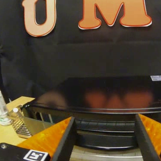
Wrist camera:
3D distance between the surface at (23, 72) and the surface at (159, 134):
84.6 centimeters
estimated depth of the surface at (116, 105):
18.6 centimeters
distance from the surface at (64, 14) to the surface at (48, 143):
68.4 centimeters
